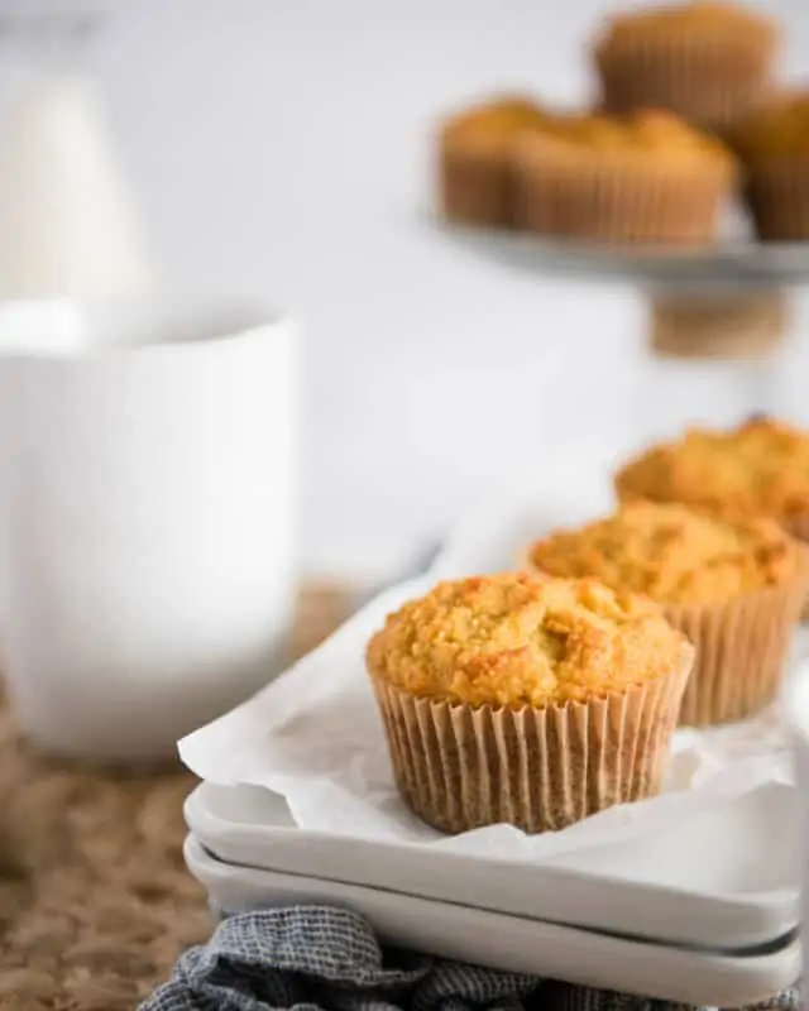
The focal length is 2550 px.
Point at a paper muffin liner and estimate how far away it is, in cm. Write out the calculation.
Position in the image: (529, 756)
Opposite edges: (395, 768), (670, 738)
Span in pixels = sqrt((670 - 395)^2 + (768 - 738)^2) = 277 px
True span ≈ 6.2 cm
Depth = focal length * true span / span in pixels = 2550 * 6.2 / 277 = 57.1 cm
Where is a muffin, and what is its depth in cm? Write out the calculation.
Position in the image: (526, 699)
Opposite edges: (379, 709), (683, 686)
Span in pixels = sqrt((683 - 379)^2 + (709 - 686)^2) = 305 px
True span ≈ 6.8 cm
Depth = focal length * true span / span in pixels = 2550 * 6.8 / 305 = 56.9 cm
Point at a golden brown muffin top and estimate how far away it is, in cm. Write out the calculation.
Position in the image: (523, 641)
Opposite edges: (369, 646), (683, 638)
Span in pixels = sqrt((683 - 369)^2 + (646 - 638)^2) = 314 px
True span ≈ 7.1 cm
Depth = focal length * true span / span in pixels = 2550 * 7.1 / 314 = 57.7 cm
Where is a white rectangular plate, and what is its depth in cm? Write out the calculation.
Position in the image: (555, 890)
Opposite edges: (191, 829), (798, 895)
Span in pixels = sqrt((798 - 191)^2 + (895 - 829)^2) = 611 px
True span ≈ 12.7 cm
Depth = focal length * true span / span in pixels = 2550 * 12.7 / 611 = 53.0 cm
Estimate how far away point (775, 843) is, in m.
0.541
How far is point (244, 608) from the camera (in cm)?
65.3
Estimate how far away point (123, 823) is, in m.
0.625
